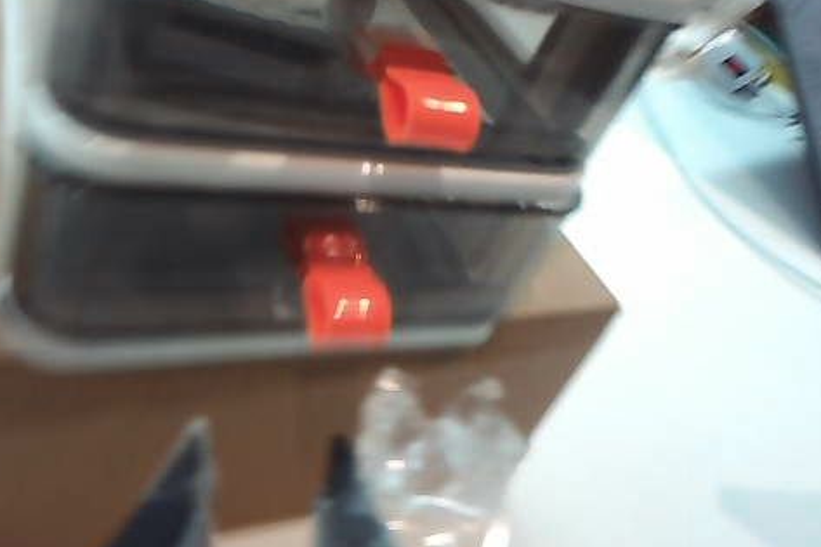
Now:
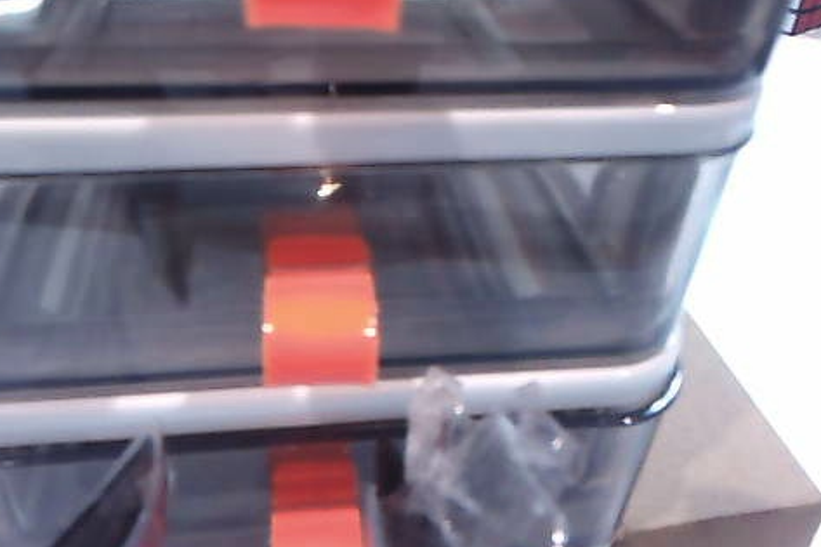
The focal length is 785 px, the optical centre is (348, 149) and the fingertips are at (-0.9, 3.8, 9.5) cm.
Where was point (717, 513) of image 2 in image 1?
[556, 307]
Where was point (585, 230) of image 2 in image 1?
[529, 78]
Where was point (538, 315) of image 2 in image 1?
[486, 132]
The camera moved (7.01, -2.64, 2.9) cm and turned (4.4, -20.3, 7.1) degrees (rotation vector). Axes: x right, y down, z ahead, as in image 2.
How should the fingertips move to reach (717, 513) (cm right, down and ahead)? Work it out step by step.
In image 1: (556, 307)
Lens distortion: small
Corrected for the turn = (556, 307) rotated by (-4.4, 20.3, -7.1) degrees = (936, 355)
Shift in x = 936 − 717 = 219 px
Pixels from centre = 936 − 348 = 588 px
Depth = (focal length × move right − pixels from centre × move ahead) ÷ shift = (785 × 7.01 − 588 × 2.9) ÷ 219 = (5502.85 − 1705.2) ÷ 219 = 3797.65 ÷ 219 = 17.3 cm
Right of the camera = (x − centre x) × depth ÷ focal length = (717 − 348) × 17.3 ÷ 785 = 8.1 cm
Down from the camera = (y − centre y) × depth ÷ focal length = (513 − 149) × 17.3 ÷ 785 = 8.0 cm
From the fingertips = (right, down, depth) − fingertips = (8.1, 8.0, 17.3) − (-0.9, 3.8, 9.5) = (9.0, 4.2, 7.8) cm
Between the fingers? no
